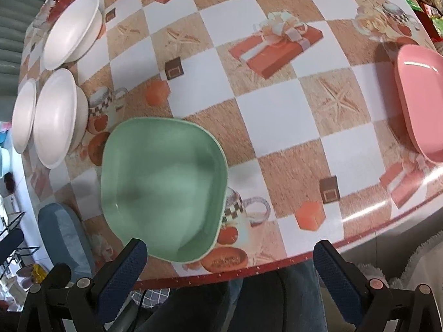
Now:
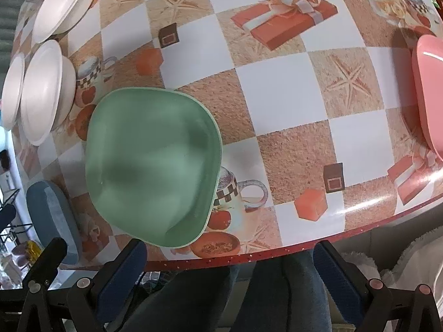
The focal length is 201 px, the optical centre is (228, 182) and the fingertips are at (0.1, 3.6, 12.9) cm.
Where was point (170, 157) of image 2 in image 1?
[180, 180]
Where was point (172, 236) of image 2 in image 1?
[184, 253]
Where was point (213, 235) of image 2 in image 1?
[222, 250]
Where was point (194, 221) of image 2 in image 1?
[204, 238]
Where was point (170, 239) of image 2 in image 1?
[182, 255]
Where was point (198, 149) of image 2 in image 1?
[206, 172]
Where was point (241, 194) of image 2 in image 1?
[246, 210]
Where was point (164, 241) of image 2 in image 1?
[176, 257]
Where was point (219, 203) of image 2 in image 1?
[227, 220]
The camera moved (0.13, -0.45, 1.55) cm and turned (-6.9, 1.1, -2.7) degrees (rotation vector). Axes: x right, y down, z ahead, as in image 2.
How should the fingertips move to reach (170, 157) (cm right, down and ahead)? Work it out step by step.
Match in image 1: (180, 180)
Lens distortion: small
Without the rotation = (180, 180) rotated by (6.9, -1.1, 2.7) degrees = (176, 153)
Disparity in x = 176 - 170 = 6 px, too small to triangulate
Estimated depth ≈ 14.1 cm
Right of the camera ≈ -4.3 cm
Down from the camera ≈ -1.9 cm
Offset = (right, down, depth) - fingertips = (-4.3, -1.9, 14.1) - (0.1, 3.6, 12.9) = (-4.4, -5.5, 1.2) cm
Between the fingers? no
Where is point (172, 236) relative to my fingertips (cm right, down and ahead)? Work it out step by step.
Match in image 1: (184, 253)
Lens distortion: small
Without the rotation = (184, 253) rotated by (6.9, -1.1, 2.7) degrees = (179, 225)
Disparity in y = 225 - 236 = -11 px
Pixels from centre = 225 - 182 = 43 px
Depth = (focal length × move down - pixels from centre × move ahead) / disparity = (201 × (-0.45) - 43 × 1.55) / (-11) = (-90.45 - 66.65) / (-11) = -157.1 / (-11) = 14.3 cm
Right of the camera ≈ -4.2 cm
Down from the camera ≈ 4.1 cm
Offset = (right, down, depth) - fingertips = (-4.2, 4.1, 14.3) - (0.1, 3.6, 12.9) = (-4.3, 0.5, 1.4) cm
Between the fingers? maybe
